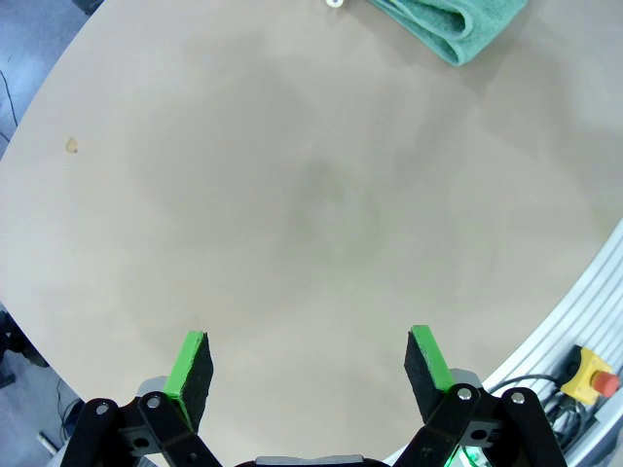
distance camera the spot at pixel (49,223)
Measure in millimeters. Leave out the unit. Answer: 324
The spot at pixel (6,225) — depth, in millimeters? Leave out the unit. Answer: 329
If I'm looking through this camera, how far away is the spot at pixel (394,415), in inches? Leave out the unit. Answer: 13.3
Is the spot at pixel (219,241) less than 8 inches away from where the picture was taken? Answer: No
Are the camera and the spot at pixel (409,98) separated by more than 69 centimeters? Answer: No
